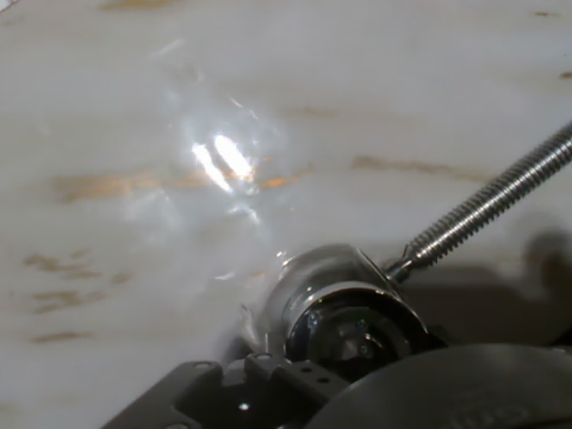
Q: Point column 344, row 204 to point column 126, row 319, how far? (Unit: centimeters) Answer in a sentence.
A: From point column 344, row 204 to point column 126, row 319 it is 12.6 cm.
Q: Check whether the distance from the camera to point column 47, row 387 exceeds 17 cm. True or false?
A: true
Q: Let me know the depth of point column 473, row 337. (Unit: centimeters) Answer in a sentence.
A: Along the camera's viewing axis, point column 473, row 337 is 28.0 cm out.
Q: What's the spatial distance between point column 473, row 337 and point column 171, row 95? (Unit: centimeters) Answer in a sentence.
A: A straight line from point column 473, row 337 to point column 171, row 95 would be 19.8 cm long.
